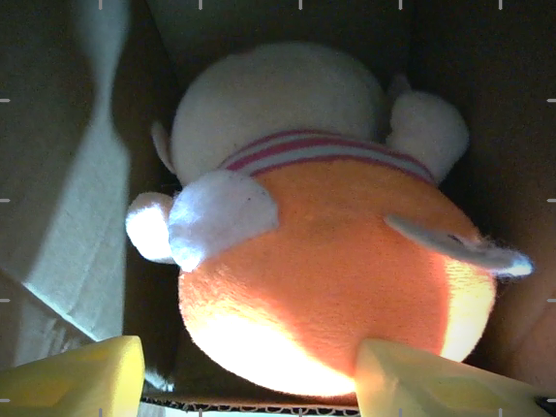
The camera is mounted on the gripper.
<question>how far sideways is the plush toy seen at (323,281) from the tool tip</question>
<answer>Just about 1.8 cm right.</answer>
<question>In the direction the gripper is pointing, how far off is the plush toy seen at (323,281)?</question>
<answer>About 0.6 cm.</answer>
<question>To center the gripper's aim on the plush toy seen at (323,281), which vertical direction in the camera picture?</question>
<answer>That's a move up.</answer>
